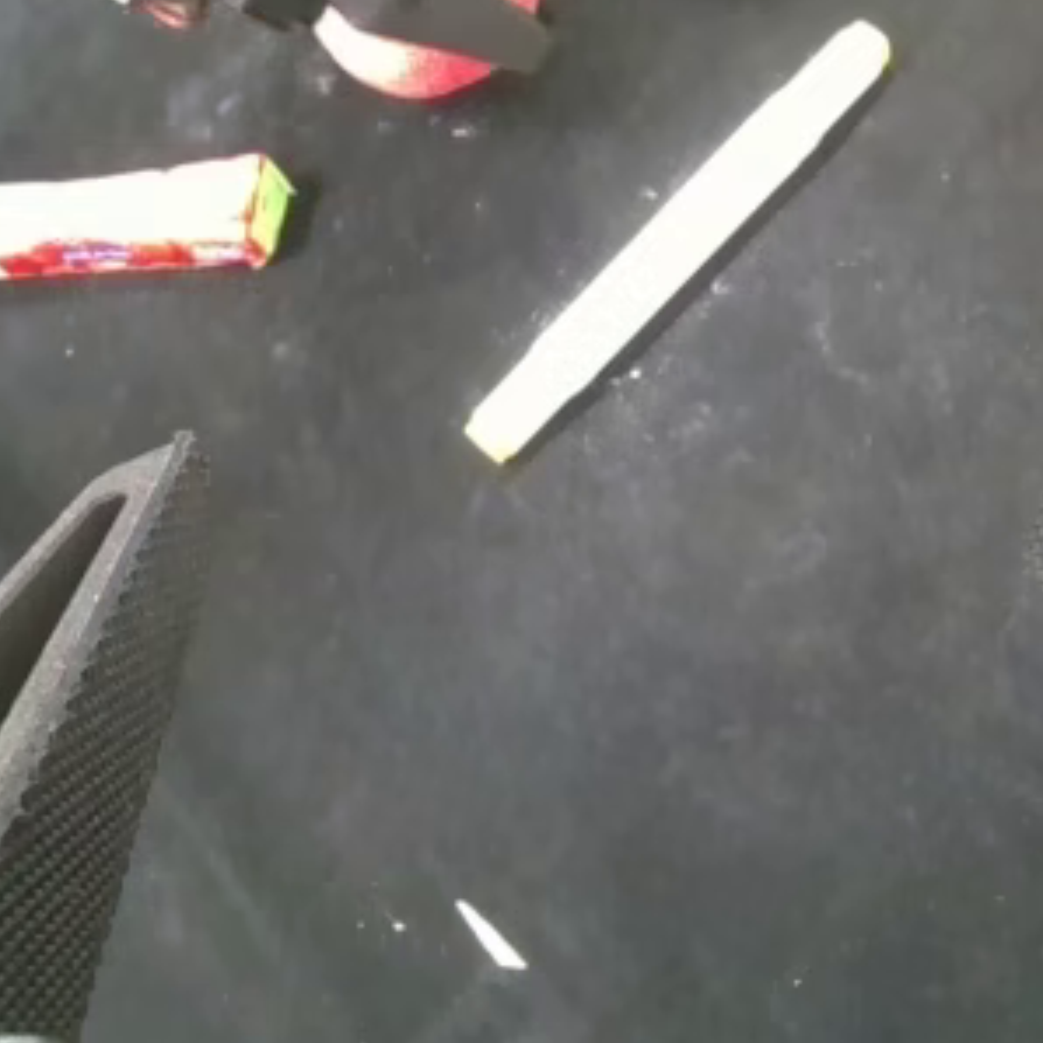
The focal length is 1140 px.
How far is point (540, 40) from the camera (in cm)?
31.4
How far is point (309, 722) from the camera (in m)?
0.313
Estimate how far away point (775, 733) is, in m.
0.272
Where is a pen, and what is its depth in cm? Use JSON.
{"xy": [677, 243], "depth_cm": 31.1}
